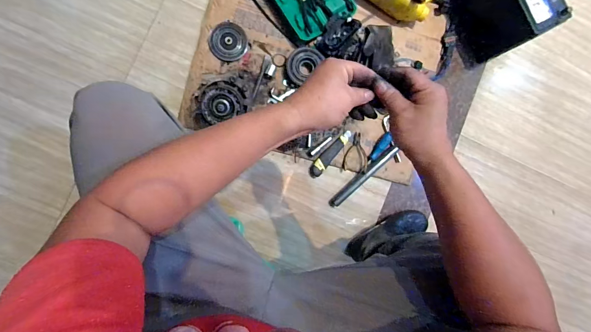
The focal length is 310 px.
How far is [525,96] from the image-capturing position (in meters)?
1.032

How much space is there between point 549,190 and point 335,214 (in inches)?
31.10

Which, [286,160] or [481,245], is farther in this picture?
[286,160]

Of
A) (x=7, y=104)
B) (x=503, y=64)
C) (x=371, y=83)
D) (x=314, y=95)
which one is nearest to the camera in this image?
(x=314, y=95)

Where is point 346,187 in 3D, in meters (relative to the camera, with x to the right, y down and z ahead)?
(0.150, 0.063, 0.899)

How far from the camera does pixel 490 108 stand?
39.53 inches

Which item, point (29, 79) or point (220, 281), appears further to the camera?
point (29, 79)

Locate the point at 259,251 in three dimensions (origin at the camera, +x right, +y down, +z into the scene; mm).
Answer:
(-101, 239, 853)

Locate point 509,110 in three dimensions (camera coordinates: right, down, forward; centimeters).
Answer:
(72.5, -18.9, 103.7)

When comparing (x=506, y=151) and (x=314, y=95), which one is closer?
(x=314, y=95)

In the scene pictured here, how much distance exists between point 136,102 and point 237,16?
1.962ft

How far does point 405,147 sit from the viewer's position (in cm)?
37.0

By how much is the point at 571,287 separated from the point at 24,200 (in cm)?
176.2

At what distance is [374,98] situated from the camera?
0.396m

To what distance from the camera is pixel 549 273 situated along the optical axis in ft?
3.587

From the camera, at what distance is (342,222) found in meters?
0.897

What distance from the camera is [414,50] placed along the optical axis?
94.8cm

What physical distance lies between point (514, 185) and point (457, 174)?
33.50 inches

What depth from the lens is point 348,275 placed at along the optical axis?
0.496 meters

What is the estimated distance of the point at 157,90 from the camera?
2.726 feet

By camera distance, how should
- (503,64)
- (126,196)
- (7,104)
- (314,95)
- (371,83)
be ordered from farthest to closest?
(503,64), (7,104), (371,83), (314,95), (126,196)

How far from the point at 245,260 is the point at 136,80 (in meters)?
0.626

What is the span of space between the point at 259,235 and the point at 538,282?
64.2 cm
